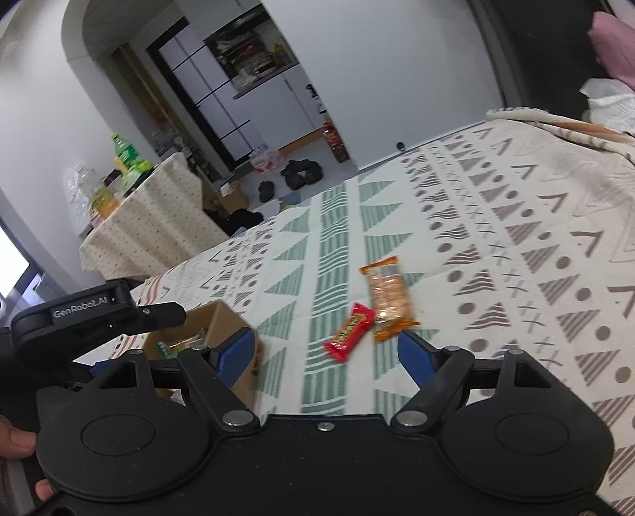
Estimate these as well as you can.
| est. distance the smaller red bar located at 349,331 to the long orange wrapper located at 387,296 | 5.6cm. |
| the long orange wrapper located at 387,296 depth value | 31.5cm. |
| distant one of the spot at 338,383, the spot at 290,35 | The spot at 290,35. |
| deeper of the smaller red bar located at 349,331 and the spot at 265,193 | The spot at 265,193. |
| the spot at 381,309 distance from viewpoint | 30.8cm. |
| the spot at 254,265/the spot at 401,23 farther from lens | The spot at 401,23. |
